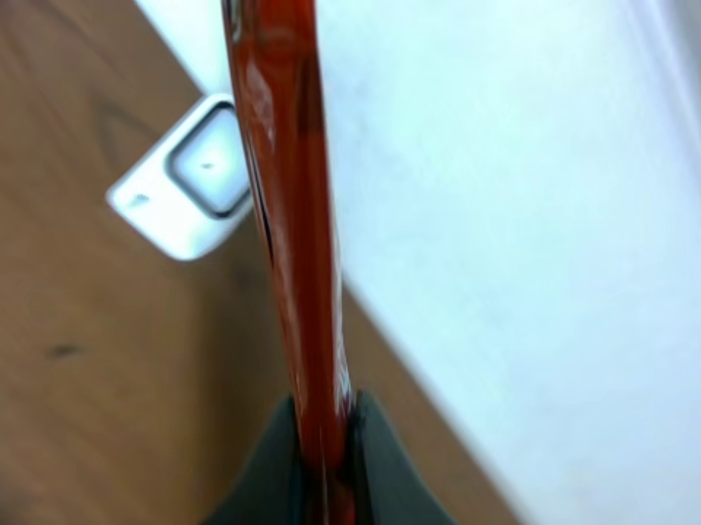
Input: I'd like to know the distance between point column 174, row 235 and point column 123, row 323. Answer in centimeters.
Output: 8.4 cm
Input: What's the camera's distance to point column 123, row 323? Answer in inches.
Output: 15.1 in
